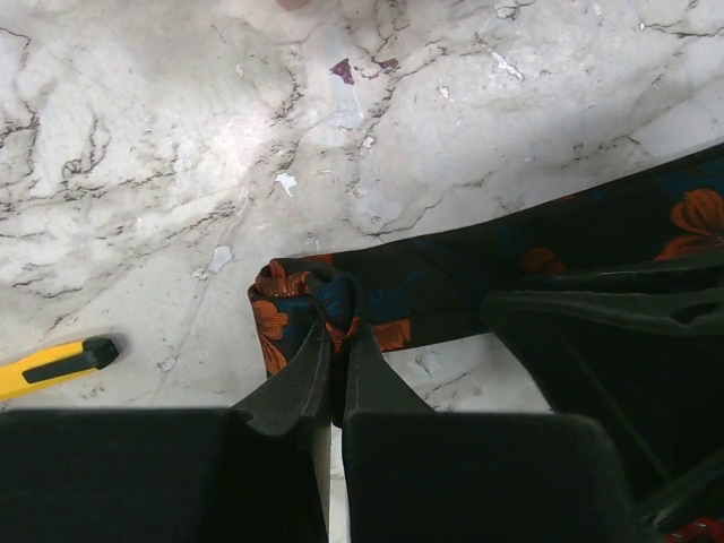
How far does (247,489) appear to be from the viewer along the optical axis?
1.84 inches

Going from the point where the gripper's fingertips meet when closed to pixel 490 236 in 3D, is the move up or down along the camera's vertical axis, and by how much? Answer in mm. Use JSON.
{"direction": "up", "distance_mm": 34}

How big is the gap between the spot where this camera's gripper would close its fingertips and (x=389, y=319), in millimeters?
35

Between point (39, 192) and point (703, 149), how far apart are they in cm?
25.9

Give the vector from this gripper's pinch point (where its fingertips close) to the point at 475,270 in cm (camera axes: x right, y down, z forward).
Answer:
(5.0, -2.1, 2.6)

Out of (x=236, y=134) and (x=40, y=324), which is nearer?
(x=236, y=134)

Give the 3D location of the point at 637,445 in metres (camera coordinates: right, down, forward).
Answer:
(0.072, 0.045, 0.117)

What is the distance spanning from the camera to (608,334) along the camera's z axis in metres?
0.119

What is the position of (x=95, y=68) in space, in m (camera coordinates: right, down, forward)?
(-0.101, -0.078, 0.165)

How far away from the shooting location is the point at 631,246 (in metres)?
0.170

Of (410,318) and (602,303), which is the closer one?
(602,303)

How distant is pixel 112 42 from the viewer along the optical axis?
6.39 inches

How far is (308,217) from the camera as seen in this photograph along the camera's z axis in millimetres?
176

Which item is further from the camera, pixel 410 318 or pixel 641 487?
pixel 410 318

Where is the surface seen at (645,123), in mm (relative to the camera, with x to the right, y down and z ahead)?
(105, -57, 164)

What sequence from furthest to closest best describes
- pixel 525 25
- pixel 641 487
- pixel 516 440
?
pixel 525 25
pixel 641 487
pixel 516 440

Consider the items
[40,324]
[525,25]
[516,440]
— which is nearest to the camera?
[516,440]

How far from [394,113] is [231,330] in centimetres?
11.0

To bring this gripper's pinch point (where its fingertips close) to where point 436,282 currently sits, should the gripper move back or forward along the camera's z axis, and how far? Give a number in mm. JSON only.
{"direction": "forward", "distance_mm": 27}

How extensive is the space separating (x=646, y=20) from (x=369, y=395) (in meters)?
0.167

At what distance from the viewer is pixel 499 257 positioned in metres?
0.174

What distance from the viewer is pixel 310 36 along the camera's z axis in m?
0.160

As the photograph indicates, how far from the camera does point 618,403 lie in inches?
4.75

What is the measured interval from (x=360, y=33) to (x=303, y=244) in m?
0.081

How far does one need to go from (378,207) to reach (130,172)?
0.323 ft

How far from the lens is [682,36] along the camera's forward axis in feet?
0.515

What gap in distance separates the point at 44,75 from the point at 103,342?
10.5 centimetres
